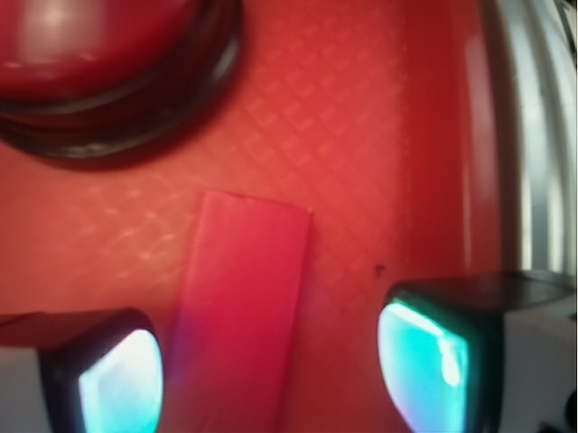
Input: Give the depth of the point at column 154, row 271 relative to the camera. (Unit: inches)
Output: ~3.6 inches
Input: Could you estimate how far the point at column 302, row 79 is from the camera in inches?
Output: ~4.1 inches
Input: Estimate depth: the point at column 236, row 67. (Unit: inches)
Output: ~4.0 inches
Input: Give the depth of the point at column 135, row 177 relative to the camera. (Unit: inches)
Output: ~3.7 inches
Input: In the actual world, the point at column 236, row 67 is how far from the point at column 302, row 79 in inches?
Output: ~0.9 inches
